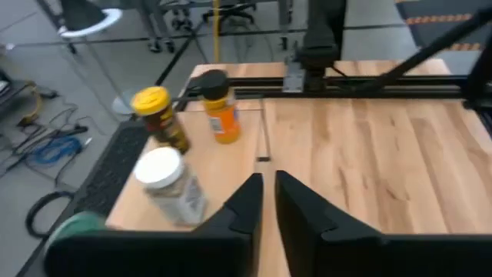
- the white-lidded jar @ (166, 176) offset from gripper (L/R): 90 mm to the left
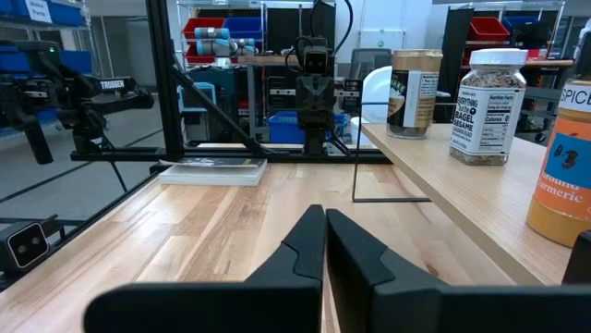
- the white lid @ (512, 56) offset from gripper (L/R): 176 mm to the right
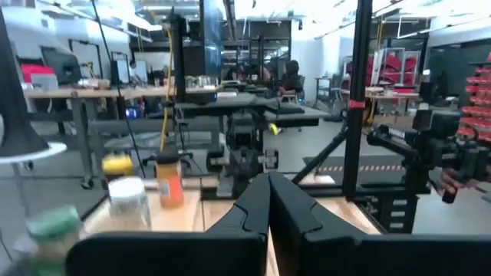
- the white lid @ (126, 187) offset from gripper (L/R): 187 mm to the left
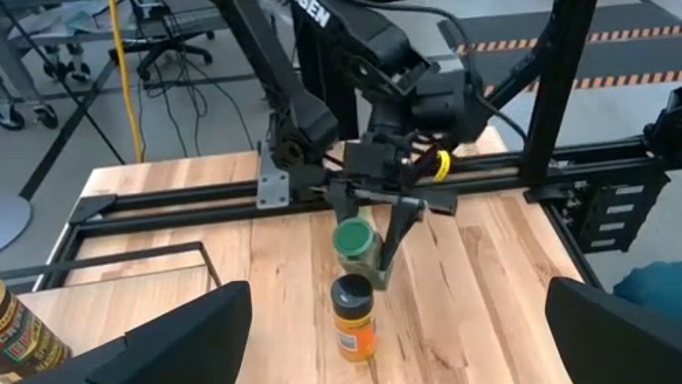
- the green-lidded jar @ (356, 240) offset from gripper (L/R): 17 mm to the left
